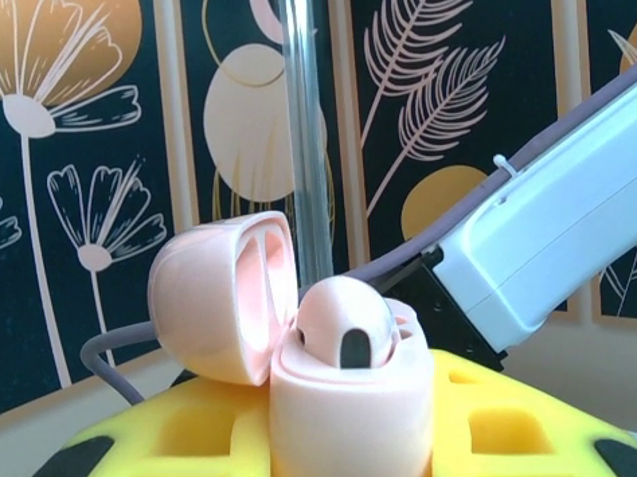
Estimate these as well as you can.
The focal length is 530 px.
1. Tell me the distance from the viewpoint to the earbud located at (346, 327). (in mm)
64 mm
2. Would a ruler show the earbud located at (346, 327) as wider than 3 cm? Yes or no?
No
